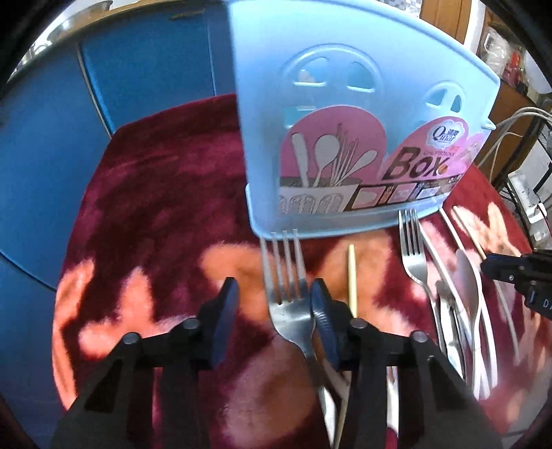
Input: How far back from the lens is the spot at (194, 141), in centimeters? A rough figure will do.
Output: 23 centimeters
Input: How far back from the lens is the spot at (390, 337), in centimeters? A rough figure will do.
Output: 7 centimeters
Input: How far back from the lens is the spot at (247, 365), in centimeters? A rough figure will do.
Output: 11 centimeters
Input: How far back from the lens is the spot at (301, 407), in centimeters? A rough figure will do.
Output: 9 centimeters
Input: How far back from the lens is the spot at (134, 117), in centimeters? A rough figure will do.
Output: 42 centimeters
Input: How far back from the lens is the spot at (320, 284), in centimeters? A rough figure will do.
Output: 11 centimeters
